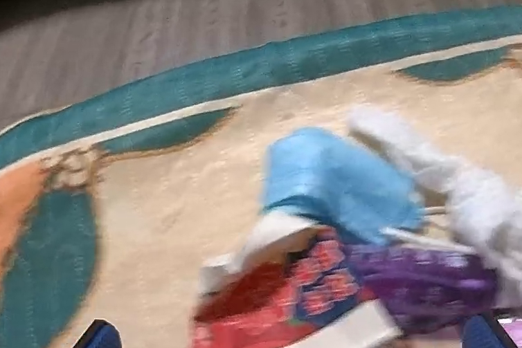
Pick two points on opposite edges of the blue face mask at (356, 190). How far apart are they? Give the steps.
Physical size ~ 8.8 cm
Endpoints: (265, 162), (424, 212)
Size in pixels = sqrt((424 - 265)**2 + (212 - 162)**2) = 167 px
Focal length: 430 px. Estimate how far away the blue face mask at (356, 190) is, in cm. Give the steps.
Distance = focal length * physical size / size in pixels = 430 * 8.8 / 167 = 22.7 cm
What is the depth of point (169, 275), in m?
0.22
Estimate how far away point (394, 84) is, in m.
0.26
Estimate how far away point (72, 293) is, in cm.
21.7
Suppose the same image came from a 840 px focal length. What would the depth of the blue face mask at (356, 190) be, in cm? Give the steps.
Distance = focal length * physical size / size in pixels = 840 * 8.8 / 167 = 44.3 cm
